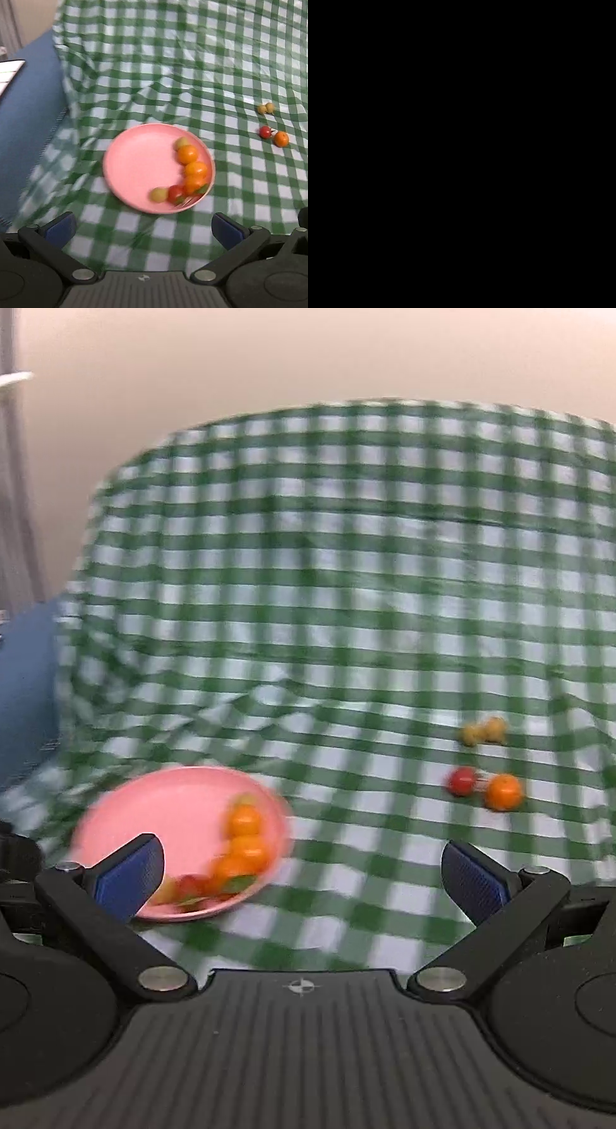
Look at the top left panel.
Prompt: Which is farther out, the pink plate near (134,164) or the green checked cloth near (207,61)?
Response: The green checked cloth.

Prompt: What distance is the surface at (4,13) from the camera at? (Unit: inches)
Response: Around 22.2 in.

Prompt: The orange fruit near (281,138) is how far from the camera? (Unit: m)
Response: Around 0.425 m.

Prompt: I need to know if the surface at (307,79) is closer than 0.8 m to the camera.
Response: Yes.

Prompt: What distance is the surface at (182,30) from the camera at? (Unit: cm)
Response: Around 53.2 cm.

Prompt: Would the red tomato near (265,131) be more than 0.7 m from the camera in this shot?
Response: No.

